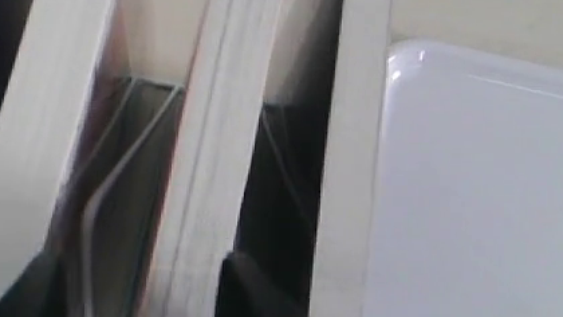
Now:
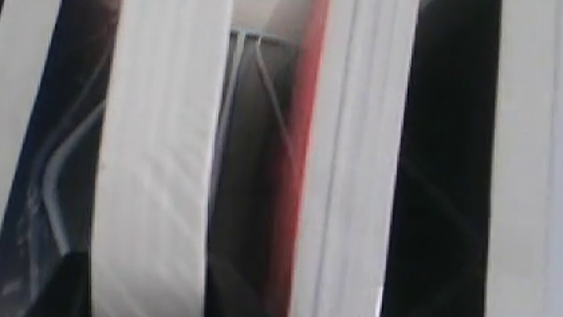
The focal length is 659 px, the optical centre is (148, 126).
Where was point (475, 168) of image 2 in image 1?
[320, 167]
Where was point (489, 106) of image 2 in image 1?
[329, 112]
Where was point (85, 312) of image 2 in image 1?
on the gripper
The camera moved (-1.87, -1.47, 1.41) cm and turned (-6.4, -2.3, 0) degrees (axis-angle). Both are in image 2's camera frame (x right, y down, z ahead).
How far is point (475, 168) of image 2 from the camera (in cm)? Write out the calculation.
Same point in image 1: (320, 167)
Lens distortion: small
With the camera's turn undone = (320, 167) rotated by (6.4, 2.3, 0) degrees = (348, 93)
Disparity in x = 348 − 475 = -127 px
Pixels from centre = 348 − 148 = 200 px
Depth = (focal length × move right − pixels from centre × move ahead) / disparity = (659 × (-1.87) − 200 × 1.41) / (-127) = (-1232.33 − 282) / (-127) = -1514.33 / (-127) = 11.9 cm
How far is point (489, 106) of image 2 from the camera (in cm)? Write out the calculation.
Same point in image 1: (329, 112)
Lens distortion: small
With the camera's turn undone = (329, 112) rotated by (6.4, 2.3, 0) degrees = (360, 37)
Disparity in x = 360 − 489 = -129 px
Pixels from centre = 360 − 148 = 212 px
Depth = (focal length × move right − pixels from centre × move ahead) / disparity = (659 × (-1.87) − 212 × 1.41) / (-129) = (-1232.33 − 298.92) / (-129) = -1531.25 / (-129) = 11.9 cm
